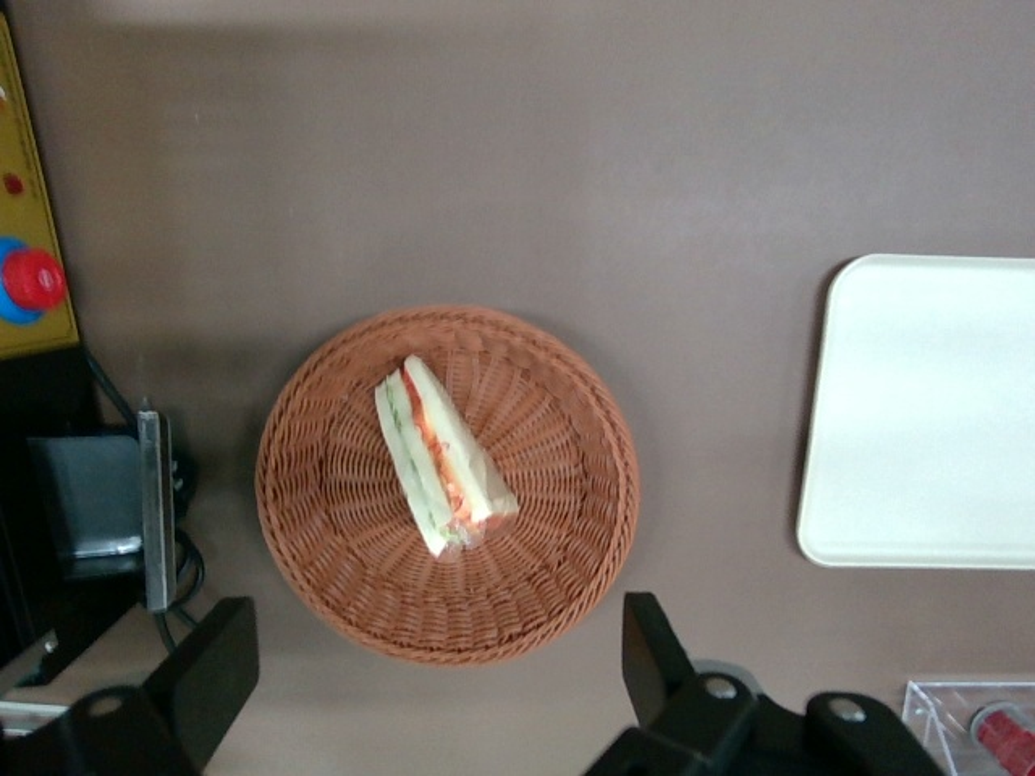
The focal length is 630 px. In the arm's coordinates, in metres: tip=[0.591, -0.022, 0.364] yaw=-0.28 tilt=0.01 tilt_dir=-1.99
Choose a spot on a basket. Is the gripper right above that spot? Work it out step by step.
Basket: at (558, 552)
Spot straight below the gripper: (504, 386)
Error right in the picture ≈ 0.044 m
Error up in the picture ≈ -0.145 m
Picture right, in the arm's axes = (cos(yaw), sin(yaw)) = (cos(-0.28), sin(-0.28)) = (0.961, -0.276)
Picture up, in the arm's axes = (-sin(yaw), cos(yaw)) = (0.276, 0.961)
Move = error right * picture right + error up * picture up = 0.044 * (0.961, -0.276) + (-0.145) * (0.276, 0.961) = (0.002, -0.151) m
Target = tip + move = (0.591, -0.022) + (0.002, -0.151) = (0.593, -0.173) m
Distance to move = sqrt(0.002^2 + (-0.151)^2) = 0.151 m
Lined up (within 0.02 m)? 0.151 >= 0.02, so no
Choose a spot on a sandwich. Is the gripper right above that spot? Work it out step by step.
Sandwich: at (440, 463)
Spot straight below the gripper: (504, 386)
Error right in the picture ≈ -0.043 m
Error up in the picture ≈ -0.039 m
Picture right, in the arm's axes = (cos(yaw), sin(yaw)) = (cos(-0.28), sin(-0.28)) = (0.961, -0.276)
Picture up, in the arm's axes = (-sin(yaw), cos(yaw)) = (0.276, 0.961)
Move = error right * picture right + error up * picture up = -0.043 * (0.961, -0.276) + (-0.039) * (0.276, 0.961) = (-0.052, -0.026) m
Target = tip + move = (0.591, -0.022) + (-0.052, -0.026) = (0.539, -0.048) m
Distance to move = sqrt((-0.052)^2 + (-0.026)^2) = 0.058 m
Lined up (within 0.02 m)? 0.058 >= 0.02, so no
